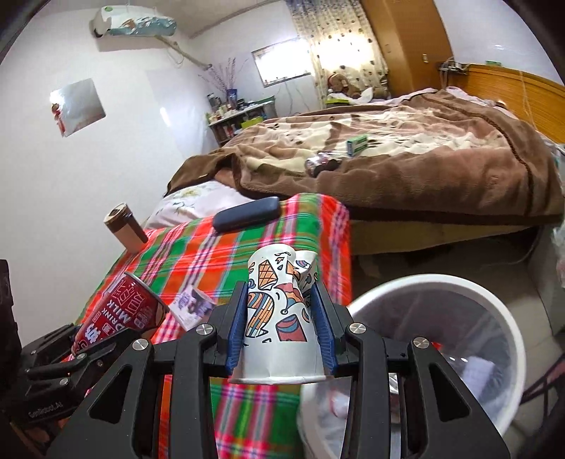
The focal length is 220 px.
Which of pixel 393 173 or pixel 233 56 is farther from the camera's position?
pixel 233 56

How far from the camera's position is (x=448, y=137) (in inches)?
24.24

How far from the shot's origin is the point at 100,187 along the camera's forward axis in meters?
1.049

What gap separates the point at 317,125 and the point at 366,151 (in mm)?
565

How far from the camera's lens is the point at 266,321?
0.305 ft

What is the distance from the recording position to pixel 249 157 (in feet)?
3.120

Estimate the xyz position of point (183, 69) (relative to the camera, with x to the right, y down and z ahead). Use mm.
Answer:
(-1049, -1857, 1763)

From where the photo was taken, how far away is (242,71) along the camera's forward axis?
2.098 meters

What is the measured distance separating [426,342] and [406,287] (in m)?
0.176

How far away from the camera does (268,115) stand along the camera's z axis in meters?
2.178

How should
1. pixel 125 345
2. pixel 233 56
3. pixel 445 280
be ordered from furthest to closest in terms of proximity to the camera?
pixel 233 56 → pixel 445 280 → pixel 125 345

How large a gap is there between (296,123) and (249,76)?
1.496m

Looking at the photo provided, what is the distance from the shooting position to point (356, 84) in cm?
191.1

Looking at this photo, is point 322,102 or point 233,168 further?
point 322,102

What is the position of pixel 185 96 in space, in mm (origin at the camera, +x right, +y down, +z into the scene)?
(-972, -1474, 1839)

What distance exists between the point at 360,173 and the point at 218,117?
7.452 ft

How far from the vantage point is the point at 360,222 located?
557 mm

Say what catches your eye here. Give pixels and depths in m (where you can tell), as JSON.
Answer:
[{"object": "white waste bin", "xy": [494, 310]}, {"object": "crushed paper cup", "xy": [279, 310], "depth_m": 0.094}]
